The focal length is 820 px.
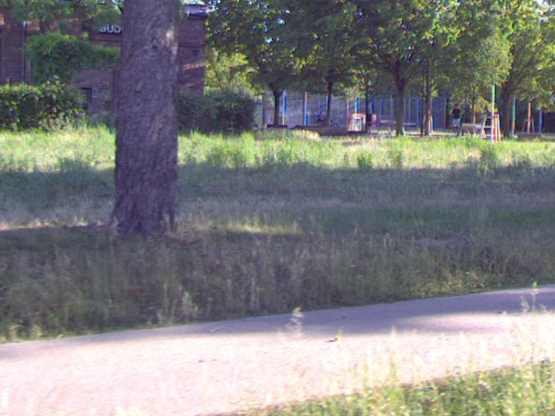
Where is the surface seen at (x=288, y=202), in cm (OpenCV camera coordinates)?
(14, -8, 1014)

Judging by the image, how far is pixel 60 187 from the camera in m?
11.5

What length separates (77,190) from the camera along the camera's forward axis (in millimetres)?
11216

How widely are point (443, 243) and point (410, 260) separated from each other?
2.49 feet

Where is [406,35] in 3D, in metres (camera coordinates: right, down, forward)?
(5.48, -6.98, 34.03)

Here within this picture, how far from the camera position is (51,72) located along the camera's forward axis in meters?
33.4

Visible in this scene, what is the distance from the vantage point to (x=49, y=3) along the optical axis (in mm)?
40700

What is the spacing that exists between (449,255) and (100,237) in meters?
3.09

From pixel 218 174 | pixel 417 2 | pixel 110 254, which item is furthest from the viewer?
pixel 417 2

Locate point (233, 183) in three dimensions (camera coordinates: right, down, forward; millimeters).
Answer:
(-671, -373, 12847)

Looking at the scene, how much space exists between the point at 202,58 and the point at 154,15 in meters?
52.6

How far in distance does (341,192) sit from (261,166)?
173 inches

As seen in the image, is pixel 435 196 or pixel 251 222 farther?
pixel 435 196

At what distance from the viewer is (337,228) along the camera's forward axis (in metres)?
8.05

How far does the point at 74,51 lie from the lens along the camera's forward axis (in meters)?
33.7

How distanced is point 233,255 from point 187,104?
2615cm

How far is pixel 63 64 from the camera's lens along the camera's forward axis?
33.6m

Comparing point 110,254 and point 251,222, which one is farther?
point 251,222

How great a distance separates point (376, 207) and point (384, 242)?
224 centimetres

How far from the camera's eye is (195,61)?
1874 inches

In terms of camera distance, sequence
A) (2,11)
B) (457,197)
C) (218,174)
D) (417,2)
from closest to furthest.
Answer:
(457,197)
(218,174)
(417,2)
(2,11)

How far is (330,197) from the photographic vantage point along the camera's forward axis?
1114 centimetres

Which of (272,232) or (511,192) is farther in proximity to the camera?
(511,192)
